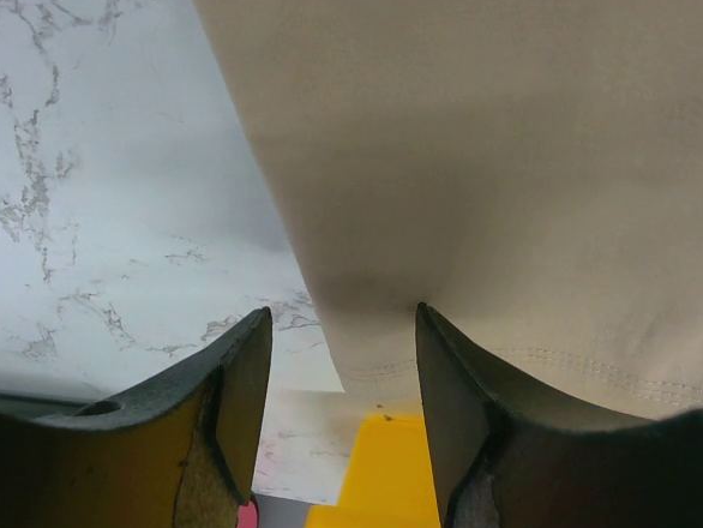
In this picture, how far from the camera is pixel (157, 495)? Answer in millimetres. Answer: Approx. 62 mm
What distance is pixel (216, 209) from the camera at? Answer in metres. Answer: Approx. 0.164 m
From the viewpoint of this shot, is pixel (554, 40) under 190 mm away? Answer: Yes
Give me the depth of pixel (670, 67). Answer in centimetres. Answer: Approx. 9.6 cm
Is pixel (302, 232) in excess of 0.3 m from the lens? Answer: No
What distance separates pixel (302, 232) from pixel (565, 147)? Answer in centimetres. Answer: Approx. 8.2 cm
